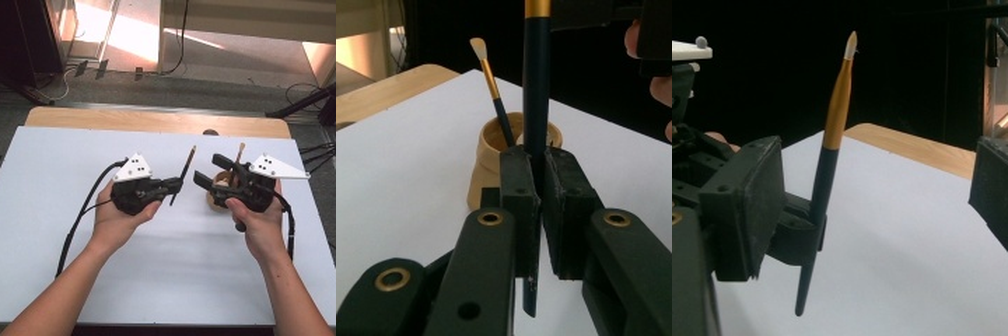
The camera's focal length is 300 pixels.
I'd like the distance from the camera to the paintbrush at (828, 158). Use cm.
12.1 centimeters.
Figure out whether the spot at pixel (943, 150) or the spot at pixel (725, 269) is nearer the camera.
The spot at pixel (725, 269).
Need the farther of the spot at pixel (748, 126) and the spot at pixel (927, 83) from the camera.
The spot at pixel (927, 83).
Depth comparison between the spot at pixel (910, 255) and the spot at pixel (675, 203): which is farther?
The spot at pixel (910, 255).
